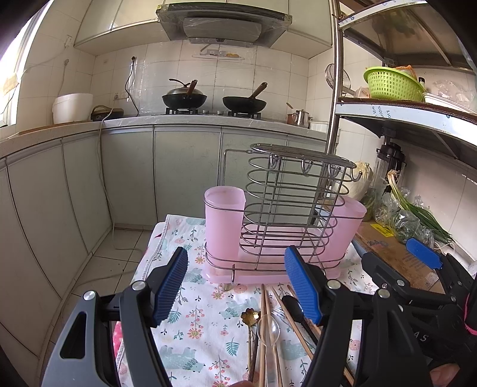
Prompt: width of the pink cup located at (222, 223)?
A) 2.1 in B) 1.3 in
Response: A) 2.1 in

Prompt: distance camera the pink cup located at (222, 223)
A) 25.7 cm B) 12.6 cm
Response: A) 25.7 cm

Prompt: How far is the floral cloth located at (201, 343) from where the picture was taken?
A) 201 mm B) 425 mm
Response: A) 201 mm

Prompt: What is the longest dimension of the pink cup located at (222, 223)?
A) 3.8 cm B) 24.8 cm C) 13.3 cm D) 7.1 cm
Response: C) 13.3 cm

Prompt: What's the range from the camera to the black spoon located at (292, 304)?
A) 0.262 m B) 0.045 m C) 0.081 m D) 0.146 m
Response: A) 0.262 m

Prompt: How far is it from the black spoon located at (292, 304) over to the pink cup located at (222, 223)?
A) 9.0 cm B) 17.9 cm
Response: B) 17.9 cm

